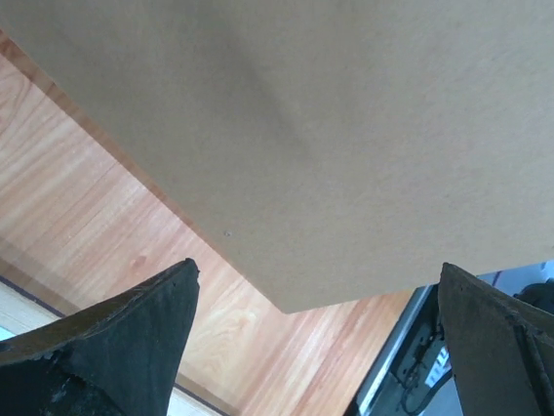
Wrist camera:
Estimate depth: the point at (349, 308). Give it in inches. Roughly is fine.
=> 15 inches
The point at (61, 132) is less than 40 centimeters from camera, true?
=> yes
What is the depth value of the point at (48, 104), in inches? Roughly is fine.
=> 8 inches
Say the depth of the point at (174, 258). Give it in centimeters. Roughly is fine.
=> 26 centimeters
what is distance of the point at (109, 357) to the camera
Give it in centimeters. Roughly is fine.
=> 9 centimeters
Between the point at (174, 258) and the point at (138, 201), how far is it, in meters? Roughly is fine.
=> 0.04 meters
